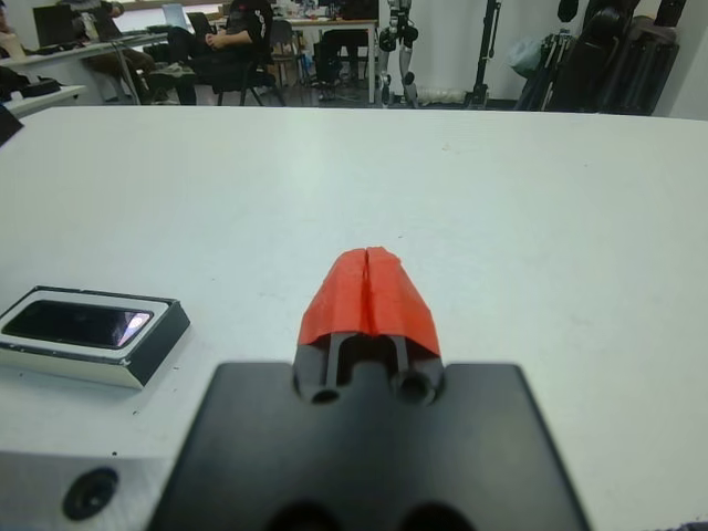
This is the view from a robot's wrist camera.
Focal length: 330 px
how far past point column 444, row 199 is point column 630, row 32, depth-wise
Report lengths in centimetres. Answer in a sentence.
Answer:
The depth gap between point column 444, row 199 and the farther point column 630, row 32 is 135.2 cm.
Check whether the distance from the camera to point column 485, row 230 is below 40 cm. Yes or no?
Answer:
Yes
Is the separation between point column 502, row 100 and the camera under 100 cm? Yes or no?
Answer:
No
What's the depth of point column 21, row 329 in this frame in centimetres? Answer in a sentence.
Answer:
The z-distance from the camera to point column 21, row 329 is 18.2 cm.
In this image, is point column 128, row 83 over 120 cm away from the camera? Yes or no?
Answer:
Yes
